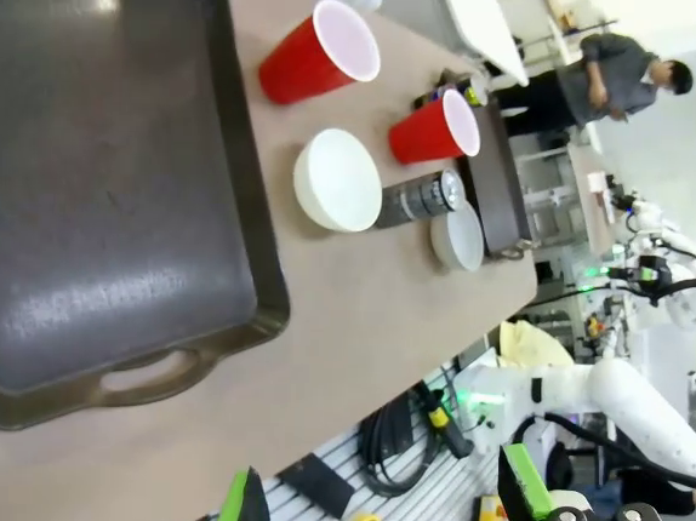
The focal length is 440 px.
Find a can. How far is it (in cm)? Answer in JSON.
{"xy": [433, 194], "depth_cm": 47.6}
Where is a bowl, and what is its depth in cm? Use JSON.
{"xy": [336, 181], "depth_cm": 44.1}
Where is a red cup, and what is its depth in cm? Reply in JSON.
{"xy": [329, 53], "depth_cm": 35.3}
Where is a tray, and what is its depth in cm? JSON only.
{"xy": [126, 242], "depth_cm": 31.4}
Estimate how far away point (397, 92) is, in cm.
64.4
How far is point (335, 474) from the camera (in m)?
0.625
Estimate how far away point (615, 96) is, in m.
1.798
